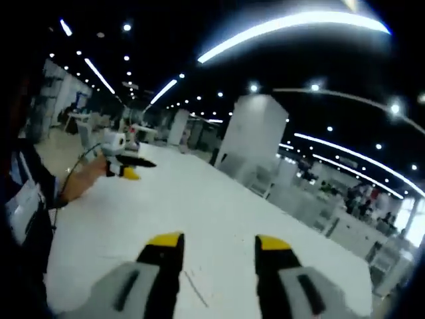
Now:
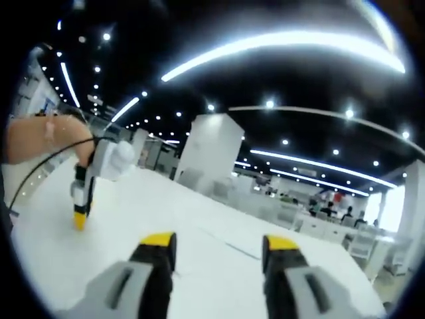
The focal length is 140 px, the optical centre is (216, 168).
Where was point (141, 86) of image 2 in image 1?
[176, 68]
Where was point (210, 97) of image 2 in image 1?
[252, 77]
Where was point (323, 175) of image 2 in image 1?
[364, 168]
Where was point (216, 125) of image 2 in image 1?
[259, 106]
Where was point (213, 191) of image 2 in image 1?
[256, 175]
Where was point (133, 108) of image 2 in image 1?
[172, 89]
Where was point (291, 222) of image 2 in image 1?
[327, 220]
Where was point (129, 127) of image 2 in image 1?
[169, 107]
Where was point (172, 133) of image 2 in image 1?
[214, 113]
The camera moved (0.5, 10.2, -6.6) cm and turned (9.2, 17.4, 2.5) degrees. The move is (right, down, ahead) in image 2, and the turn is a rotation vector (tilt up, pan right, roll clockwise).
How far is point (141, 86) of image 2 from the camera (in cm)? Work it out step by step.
In image 1: (176, 68)
Lens distortion: too large to triangulate
Depth ≈ 270.6 cm
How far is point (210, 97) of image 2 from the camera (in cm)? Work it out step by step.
In image 1: (252, 77)
Lens distortion: too large to triangulate
Depth ≈ 281.6 cm
